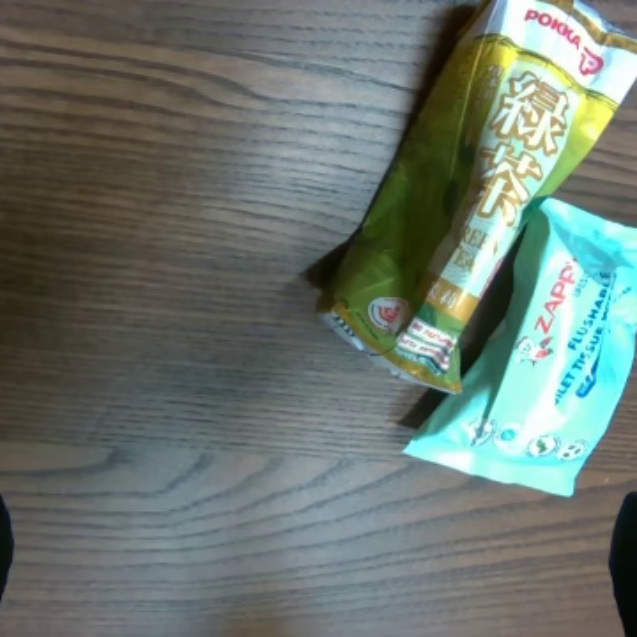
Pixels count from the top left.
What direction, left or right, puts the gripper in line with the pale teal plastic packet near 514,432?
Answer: Right
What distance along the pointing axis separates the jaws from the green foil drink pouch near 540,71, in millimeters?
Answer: 117 millimeters
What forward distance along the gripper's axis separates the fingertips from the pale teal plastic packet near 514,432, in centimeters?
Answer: 11.8 centimeters
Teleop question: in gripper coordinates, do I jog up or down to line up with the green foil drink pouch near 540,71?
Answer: Up
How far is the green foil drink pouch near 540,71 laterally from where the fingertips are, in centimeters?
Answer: Right 7.3 centimeters
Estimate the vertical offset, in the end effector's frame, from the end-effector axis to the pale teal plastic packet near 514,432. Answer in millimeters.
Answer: Down 71 millimeters
